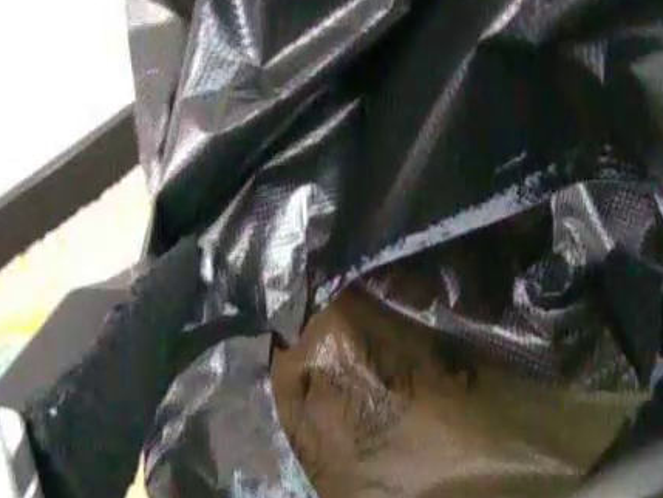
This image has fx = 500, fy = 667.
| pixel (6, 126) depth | 422 millimetres. |
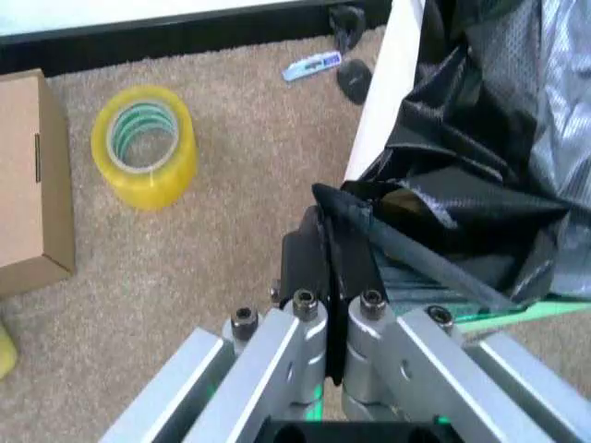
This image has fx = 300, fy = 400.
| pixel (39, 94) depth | 358 millimetres. |
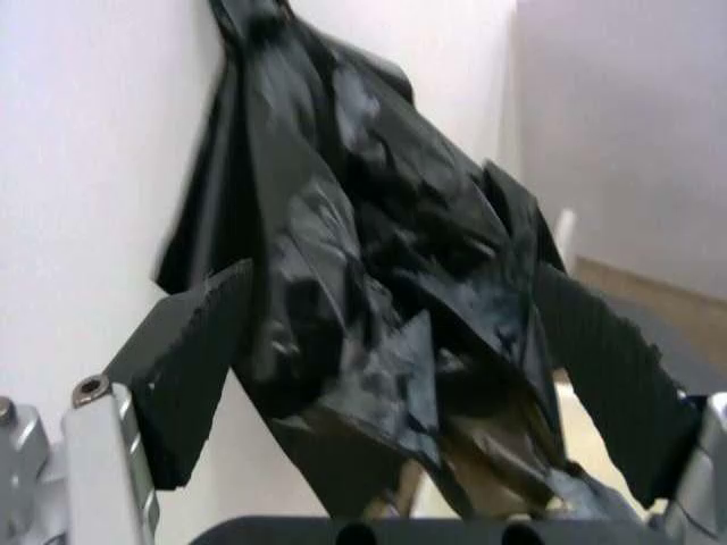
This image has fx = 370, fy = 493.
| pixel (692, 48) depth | 517 millimetres. |
